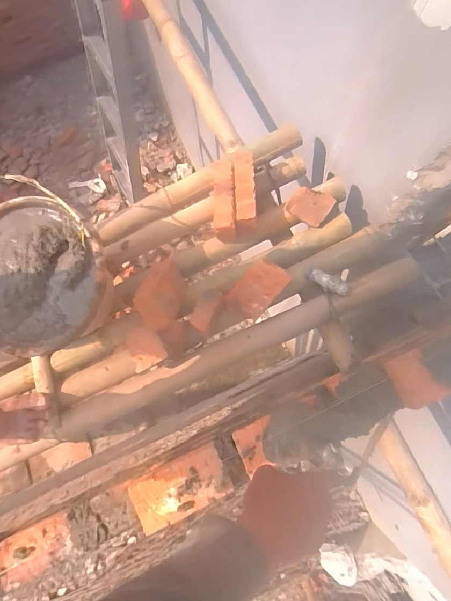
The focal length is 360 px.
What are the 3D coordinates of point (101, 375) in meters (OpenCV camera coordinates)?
(-0.266, 0.161, 0.774)

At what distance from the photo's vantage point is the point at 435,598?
1.696m

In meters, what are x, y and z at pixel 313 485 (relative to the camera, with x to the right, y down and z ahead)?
(0.094, 0.198, 0.384)

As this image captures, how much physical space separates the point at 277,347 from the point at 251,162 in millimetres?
1875

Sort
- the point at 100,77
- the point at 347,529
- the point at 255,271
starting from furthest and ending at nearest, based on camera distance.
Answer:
the point at 347,529 → the point at 100,77 → the point at 255,271

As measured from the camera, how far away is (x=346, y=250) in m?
0.754

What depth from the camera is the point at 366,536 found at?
81.40 inches

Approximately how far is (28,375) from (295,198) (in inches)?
26.62

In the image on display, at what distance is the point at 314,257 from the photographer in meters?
0.775

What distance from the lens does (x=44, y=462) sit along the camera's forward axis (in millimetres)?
2451

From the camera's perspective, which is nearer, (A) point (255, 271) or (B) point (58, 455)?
(A) point (255, 271)

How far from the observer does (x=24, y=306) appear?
619 mm

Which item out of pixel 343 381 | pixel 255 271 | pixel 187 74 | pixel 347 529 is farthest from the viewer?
pixel 347 529

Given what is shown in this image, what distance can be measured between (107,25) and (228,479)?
4.628ft

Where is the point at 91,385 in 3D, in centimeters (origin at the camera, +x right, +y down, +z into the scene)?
(-28.8, 18.2, 77.1)

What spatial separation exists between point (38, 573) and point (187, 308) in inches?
20.60

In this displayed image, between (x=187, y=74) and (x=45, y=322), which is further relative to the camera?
(x=187, y=74)

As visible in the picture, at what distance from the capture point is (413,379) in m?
0.534

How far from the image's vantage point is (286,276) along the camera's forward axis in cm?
72.1

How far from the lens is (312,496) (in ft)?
1.239

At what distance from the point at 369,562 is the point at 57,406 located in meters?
2.100

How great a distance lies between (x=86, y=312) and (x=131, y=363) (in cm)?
20.5

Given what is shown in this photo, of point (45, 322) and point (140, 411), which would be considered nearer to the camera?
point (45, 322)
